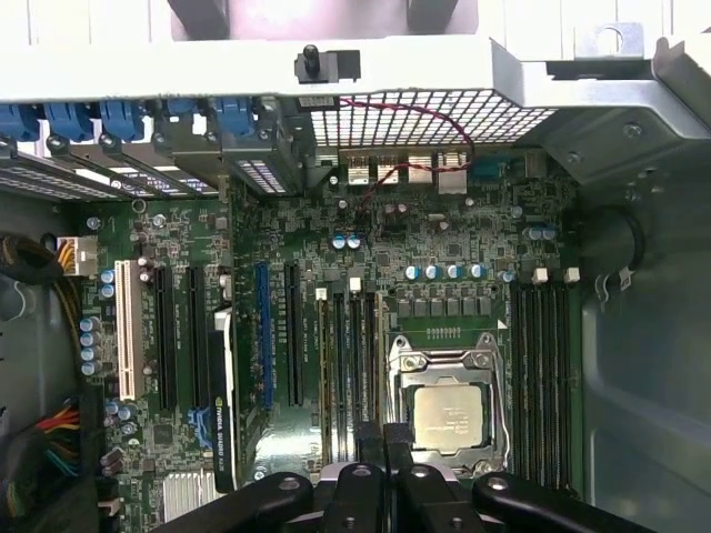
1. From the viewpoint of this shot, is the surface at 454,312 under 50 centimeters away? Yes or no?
yes
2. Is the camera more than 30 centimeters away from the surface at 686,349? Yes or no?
no
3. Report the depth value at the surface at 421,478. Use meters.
~0.108 meters
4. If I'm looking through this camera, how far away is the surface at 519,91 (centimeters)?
~14.5 centimeters
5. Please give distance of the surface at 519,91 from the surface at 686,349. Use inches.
~5.9 inches
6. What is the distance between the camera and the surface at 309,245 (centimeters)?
~28.2 centimeters
